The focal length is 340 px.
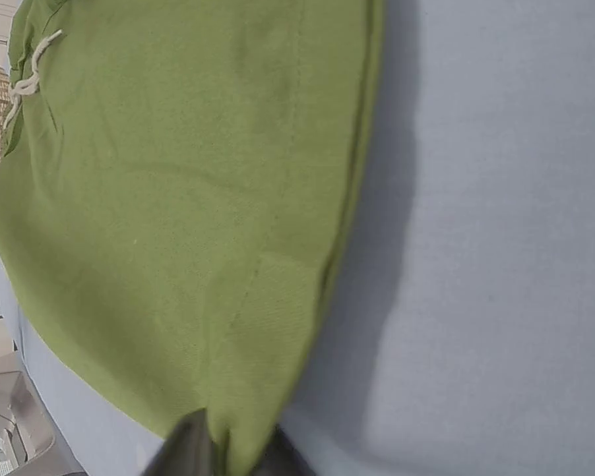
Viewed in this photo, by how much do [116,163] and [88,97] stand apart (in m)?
0.06

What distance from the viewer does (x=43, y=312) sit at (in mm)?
153

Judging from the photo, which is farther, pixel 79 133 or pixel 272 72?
pixel 79 133

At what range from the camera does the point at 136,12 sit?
12.7 centimetres

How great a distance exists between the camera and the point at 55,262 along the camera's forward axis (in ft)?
0.54

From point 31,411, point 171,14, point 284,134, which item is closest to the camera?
point 284,134

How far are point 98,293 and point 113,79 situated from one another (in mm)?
101

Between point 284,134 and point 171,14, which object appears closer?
point 284,134

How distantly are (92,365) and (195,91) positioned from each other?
0.392ft

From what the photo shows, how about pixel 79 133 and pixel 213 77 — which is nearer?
pixel 213 77

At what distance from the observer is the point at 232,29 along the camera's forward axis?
93 mm

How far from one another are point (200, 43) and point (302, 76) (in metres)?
0.05

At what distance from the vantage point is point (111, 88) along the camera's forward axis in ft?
0.44

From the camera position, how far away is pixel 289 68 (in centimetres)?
8.1

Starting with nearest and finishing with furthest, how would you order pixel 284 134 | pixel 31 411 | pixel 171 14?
pixel 284 134 → pixel 171 14 → pixel 31 411

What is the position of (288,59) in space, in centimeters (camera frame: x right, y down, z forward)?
(-0.1, -4.5, 8.1)

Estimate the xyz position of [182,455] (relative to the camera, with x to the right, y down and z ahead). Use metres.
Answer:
(-0.023, 0.047, 0.063)

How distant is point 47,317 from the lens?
150 millimetres

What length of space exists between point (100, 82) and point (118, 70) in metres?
0.02

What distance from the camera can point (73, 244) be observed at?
0.16 metres

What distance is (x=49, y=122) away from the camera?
0.659ft

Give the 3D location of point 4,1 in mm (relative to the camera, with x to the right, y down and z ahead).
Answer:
(-1592, -1405, 1245)

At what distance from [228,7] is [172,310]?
0.10m
